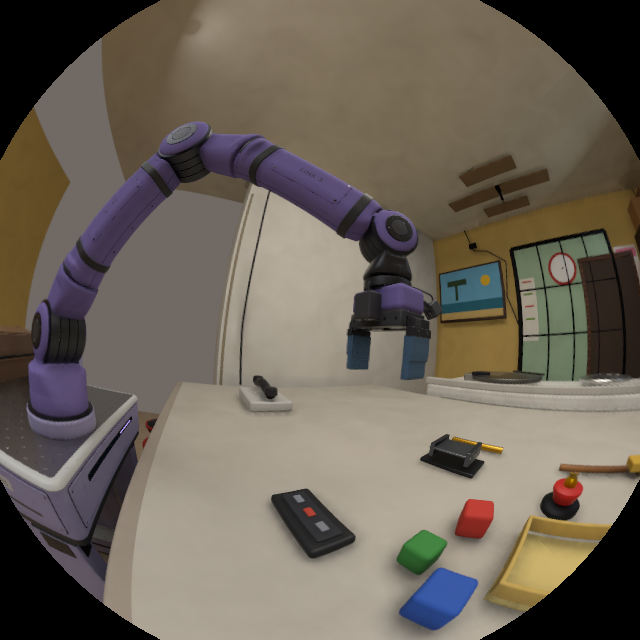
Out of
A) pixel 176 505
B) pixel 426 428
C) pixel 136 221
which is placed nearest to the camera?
pixel 176 505

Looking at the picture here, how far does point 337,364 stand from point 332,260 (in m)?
0.93

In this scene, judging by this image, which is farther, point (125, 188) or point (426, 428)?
point (426, 428)

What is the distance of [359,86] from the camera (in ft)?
2.80

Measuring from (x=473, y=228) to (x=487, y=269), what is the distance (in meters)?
0.72

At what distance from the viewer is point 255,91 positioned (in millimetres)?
899

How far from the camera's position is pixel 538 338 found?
4.703ft

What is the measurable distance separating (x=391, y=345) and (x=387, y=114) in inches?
87.24

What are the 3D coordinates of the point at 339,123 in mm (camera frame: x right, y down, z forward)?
(160, -1612, 1242)

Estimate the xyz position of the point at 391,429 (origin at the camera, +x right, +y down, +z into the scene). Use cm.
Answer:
(27.9, 42.7, 73.4)

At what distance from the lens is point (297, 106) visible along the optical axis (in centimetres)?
108.0

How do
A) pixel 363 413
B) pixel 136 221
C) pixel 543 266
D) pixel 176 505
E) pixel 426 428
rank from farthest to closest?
pixel 543 266 > pixel 363 413 > pixel 426 428 > pixel 136 221 > pixel 176 505

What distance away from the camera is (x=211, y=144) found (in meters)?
0.25

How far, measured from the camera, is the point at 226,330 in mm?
1406

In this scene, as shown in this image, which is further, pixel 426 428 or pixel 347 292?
pixel 347 292

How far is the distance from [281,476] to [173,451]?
0.28 m

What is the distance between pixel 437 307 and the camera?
315 millimetres

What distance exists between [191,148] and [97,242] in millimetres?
229

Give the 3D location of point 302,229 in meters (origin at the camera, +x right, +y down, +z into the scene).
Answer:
(-0.153, -0.792, 1.768)

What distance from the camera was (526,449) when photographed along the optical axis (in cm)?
36.3

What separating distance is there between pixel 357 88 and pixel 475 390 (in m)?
2.25

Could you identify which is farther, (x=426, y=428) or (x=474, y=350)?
(x=474, y=350)

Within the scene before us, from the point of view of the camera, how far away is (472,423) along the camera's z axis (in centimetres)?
70.4
